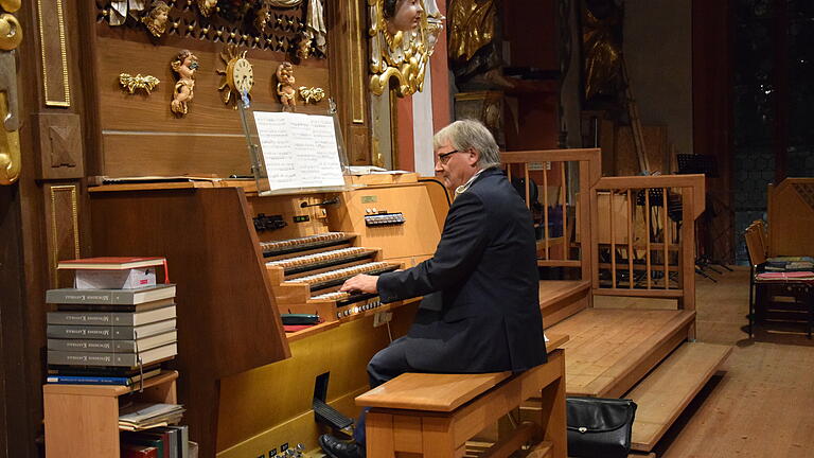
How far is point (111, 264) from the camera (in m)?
3.096
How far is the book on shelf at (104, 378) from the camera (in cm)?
305.1
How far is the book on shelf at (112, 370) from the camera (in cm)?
305.5
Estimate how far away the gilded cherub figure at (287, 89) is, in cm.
455.1
